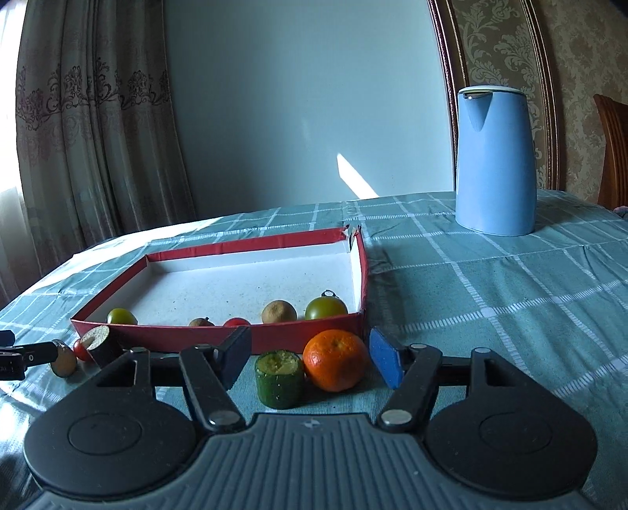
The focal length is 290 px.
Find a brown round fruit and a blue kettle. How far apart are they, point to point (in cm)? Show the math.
Brown round fruit: pixel (279, 312), depth ≈ 23.7 cm
Blue kettle: pixel (495, 161), depth ≈ 34.1 cm
Difference in the image plane ≈ 34.2 cm
Depth difference = 34.1 − 23.7 = 10.4 cm
Distance = √(difference in the image plane² + depth difference²) = √(34.2² + 10.4²) = 35.7 cm
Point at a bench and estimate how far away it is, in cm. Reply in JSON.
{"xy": [491, 298], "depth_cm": 23.6}
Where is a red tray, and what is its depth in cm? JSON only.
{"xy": [314, 332], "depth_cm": 20.6}
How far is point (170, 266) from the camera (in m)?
0.399
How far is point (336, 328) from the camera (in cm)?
20.3
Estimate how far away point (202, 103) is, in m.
1.133
